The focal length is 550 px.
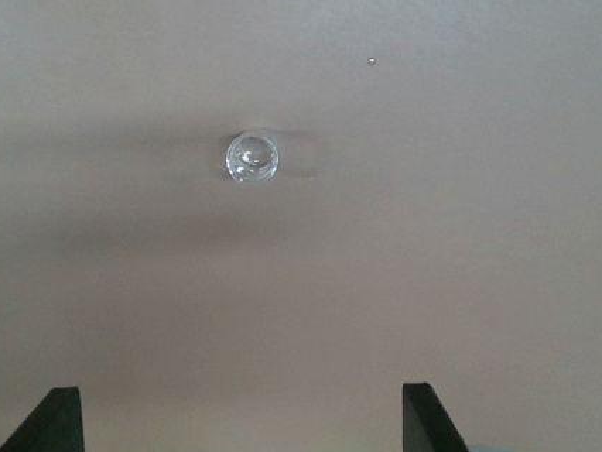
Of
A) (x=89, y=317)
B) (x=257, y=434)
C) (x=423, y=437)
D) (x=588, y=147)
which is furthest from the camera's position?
(x=257, y=434)

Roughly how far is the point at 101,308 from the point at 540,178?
0.525 metres

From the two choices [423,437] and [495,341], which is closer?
[423,437]

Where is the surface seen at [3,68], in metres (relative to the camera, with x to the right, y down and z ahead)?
(-0.317, -0.168, 0.559)

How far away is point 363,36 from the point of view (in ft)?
1.820

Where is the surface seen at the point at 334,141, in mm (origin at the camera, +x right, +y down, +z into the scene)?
(35, -91, 590)

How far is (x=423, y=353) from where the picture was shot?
0.675 meters

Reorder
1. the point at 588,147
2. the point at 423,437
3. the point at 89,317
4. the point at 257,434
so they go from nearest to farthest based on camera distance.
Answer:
the point at 423,437
the point at 588,147
the point at 89,317
the point at 257,434

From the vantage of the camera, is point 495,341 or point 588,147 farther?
point 495,341

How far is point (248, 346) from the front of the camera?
667 millimetres

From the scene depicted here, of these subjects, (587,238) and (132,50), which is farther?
(587,238)

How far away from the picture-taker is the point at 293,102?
0.576 meters

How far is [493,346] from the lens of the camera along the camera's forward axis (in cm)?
67.3

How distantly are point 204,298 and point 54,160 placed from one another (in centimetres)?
23.1

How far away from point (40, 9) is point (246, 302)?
0.391 m

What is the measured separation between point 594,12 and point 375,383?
0.480 m

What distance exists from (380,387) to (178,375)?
249 millimetres

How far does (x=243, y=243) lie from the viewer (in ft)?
2.051

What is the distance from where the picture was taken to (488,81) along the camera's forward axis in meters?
0.572

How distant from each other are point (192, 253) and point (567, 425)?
1.689 feet

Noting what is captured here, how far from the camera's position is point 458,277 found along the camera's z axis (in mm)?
643

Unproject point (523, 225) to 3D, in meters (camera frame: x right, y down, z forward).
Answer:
(0.250, -0.001, 0.624)

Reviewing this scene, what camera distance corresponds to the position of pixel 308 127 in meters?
0.584
